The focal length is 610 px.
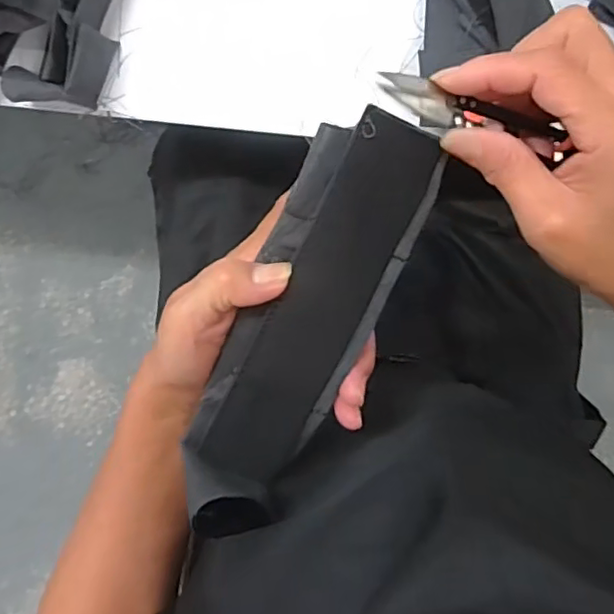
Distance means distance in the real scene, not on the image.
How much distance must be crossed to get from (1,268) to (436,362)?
110.7 centimetres

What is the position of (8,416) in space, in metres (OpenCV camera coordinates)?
(-0.659, 0.221, 1.392)

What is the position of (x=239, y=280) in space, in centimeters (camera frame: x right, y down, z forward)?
(-2.7, -1.4, 24.8)

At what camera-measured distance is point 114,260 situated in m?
1.28

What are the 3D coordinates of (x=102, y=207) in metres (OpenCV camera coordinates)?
(-0.427, -0.221, 1.245)

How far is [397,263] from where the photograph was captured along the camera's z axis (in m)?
0.26

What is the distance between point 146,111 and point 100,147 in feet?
2.69

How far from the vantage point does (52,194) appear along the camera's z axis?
4.060ft

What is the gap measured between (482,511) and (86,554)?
20.5cm

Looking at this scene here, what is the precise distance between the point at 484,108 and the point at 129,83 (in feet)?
0.92

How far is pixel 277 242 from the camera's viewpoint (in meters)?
0.25

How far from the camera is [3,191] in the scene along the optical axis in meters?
1.22

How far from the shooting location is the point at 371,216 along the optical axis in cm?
24.9

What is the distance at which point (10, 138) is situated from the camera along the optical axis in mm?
1176

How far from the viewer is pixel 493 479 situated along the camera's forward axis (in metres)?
0.25

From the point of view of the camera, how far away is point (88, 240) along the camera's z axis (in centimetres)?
127.3

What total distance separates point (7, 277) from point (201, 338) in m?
1.18
